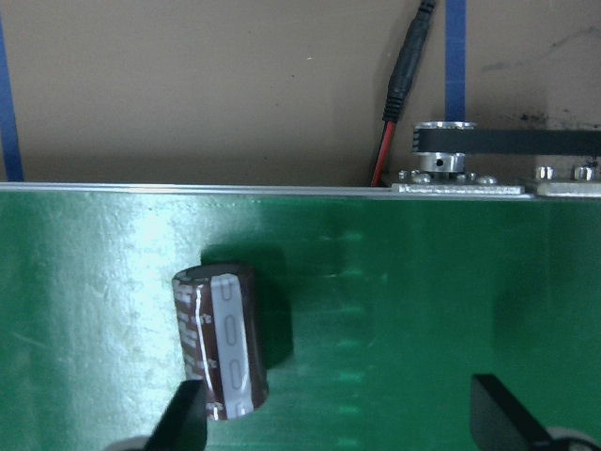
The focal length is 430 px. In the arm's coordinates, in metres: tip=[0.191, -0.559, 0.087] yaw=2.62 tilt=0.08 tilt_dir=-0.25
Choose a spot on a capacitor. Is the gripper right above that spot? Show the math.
Capacitor: pixel (216, 303)
Spot straight below the gripper: (336, 361)
Offset right in the image ≈ -0.043 m
Offset up in the image ≈ 0.032 m
Image right, in the arm's axes = (cos(yaw), sin(yaw)) = (cos(2.62), sin(2.62)) = (-0.867, 0.498)
Image up, in the arm's axes = (-sin(yaw), cos(yaw)) = (-0.498, -0.867)
Move = offset right × image right + offset up × image up = -0.043 × (-0.867, 0.498) + 0.032 × (-0.498, -0.867) = (0.021, -0.049) m
New position = tip + move = (0.191, -0.559) + (0.021, -0.049) = (0.212, -0.608) m
Length of the move = √(0.021² + (-0.049)²) = 0.053 m
Lined up (within 0.02 m)? 0.053 ≥ 0.02, so no
